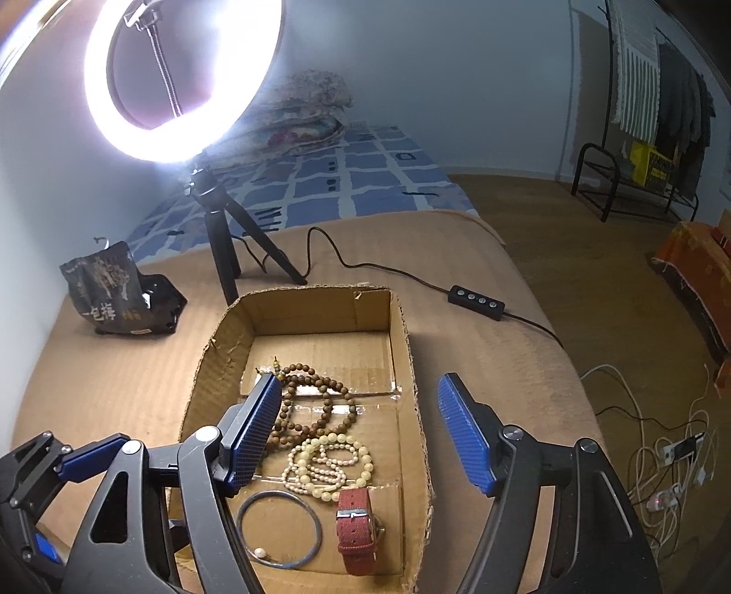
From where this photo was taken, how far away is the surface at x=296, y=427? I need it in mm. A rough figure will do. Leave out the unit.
218
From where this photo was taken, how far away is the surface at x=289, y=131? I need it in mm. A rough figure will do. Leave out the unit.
852
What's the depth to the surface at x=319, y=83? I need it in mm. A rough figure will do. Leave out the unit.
722
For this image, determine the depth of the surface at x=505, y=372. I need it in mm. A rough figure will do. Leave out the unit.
251
